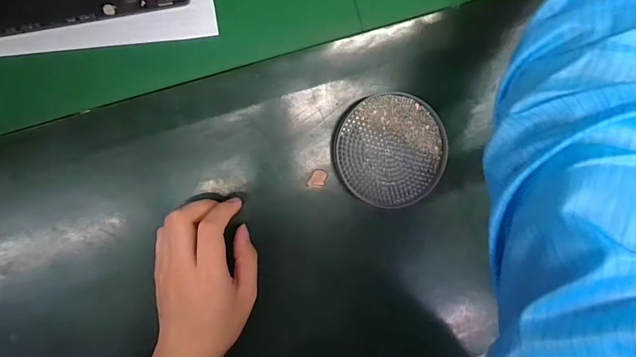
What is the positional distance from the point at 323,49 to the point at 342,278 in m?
0.28

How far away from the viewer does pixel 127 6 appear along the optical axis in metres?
0.35

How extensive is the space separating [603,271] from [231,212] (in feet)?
0.86

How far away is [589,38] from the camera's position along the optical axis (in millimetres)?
230

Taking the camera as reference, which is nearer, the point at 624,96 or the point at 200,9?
the point at 624,96

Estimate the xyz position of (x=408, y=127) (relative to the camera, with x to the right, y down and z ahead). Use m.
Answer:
(0.093, -0.052, 0.377)

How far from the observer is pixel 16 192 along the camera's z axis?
1.129 ft

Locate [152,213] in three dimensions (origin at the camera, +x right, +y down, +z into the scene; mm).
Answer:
(-169, 36, 375)

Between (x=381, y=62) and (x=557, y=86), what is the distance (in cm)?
18.6

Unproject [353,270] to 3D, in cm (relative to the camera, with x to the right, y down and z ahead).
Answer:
(4.7, 12.0, 48.2)

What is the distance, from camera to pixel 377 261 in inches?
19.01

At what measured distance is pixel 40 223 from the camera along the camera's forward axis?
1.174 feet

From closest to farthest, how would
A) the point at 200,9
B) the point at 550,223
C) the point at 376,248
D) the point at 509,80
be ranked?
the point at 550,223
the point at 509,80
the point at 200,9
the point at 376,248

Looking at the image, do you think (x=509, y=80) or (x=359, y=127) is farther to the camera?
(x=359, y=127)

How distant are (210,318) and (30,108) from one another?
0.32 m

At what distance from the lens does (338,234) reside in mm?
472

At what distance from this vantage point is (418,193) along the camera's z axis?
0.39 metres

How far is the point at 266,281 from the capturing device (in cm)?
43.9

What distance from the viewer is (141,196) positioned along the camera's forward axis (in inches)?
14.68

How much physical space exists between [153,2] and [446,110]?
1.041 ft

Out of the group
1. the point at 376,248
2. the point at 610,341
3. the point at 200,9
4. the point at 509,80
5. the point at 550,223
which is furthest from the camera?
the point at 376,248

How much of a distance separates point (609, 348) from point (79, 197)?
41.7 centimetres
